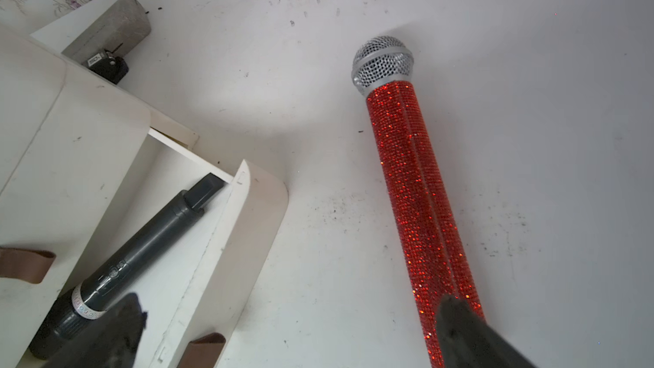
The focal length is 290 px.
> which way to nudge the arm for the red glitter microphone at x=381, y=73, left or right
right
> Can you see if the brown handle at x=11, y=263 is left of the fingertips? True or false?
true
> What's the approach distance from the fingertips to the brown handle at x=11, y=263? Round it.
9 centimetres
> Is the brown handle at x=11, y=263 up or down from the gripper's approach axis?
down
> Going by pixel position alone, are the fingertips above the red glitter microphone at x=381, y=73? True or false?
false
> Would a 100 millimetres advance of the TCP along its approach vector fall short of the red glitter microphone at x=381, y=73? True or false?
true
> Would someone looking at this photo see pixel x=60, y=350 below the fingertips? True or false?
true
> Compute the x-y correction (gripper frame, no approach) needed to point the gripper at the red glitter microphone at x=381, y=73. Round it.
8 centimetres right, 3 centimetres up
